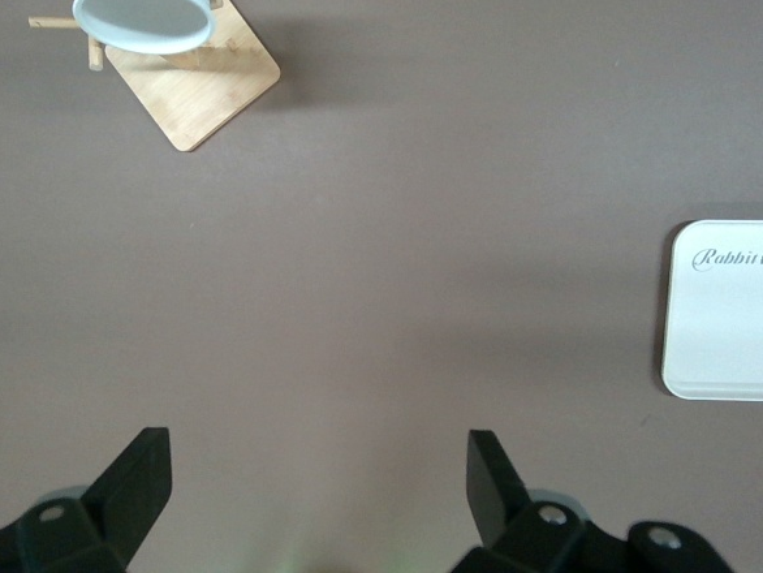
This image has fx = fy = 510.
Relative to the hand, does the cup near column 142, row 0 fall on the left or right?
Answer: left
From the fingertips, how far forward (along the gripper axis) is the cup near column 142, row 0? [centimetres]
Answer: 18.9 centimetres
